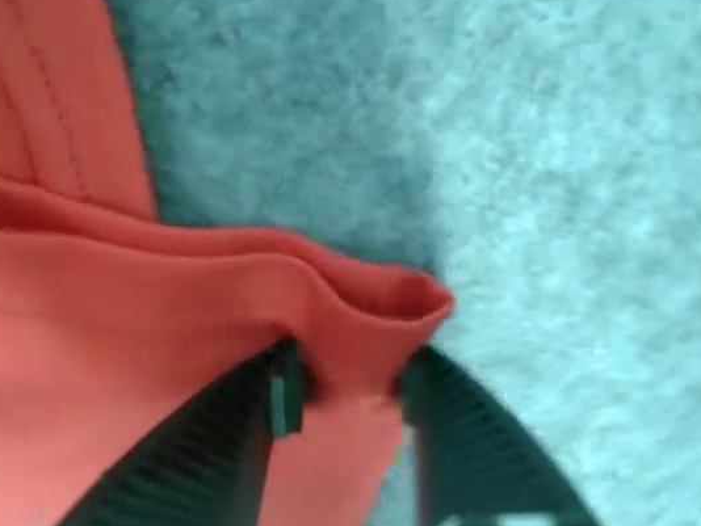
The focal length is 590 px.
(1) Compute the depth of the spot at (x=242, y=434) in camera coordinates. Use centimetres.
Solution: 10.0
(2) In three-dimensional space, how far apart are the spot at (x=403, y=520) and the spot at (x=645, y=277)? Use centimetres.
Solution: 8.3
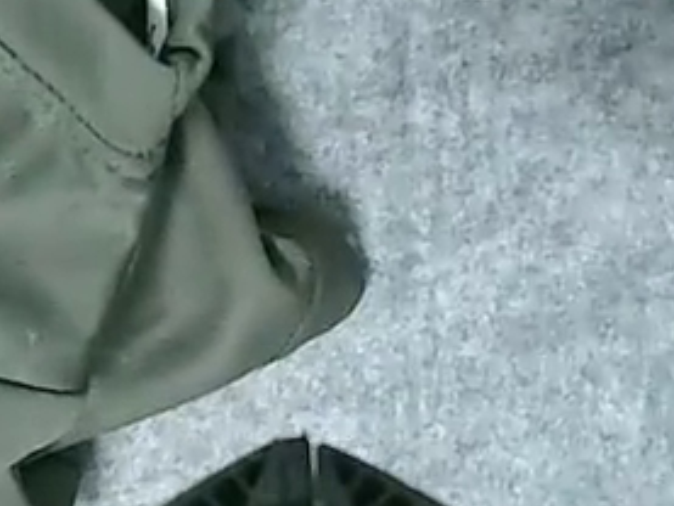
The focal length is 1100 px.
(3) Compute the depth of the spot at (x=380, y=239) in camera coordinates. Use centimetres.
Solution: 23.3
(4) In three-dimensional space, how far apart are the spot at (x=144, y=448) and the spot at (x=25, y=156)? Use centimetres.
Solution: 8.4
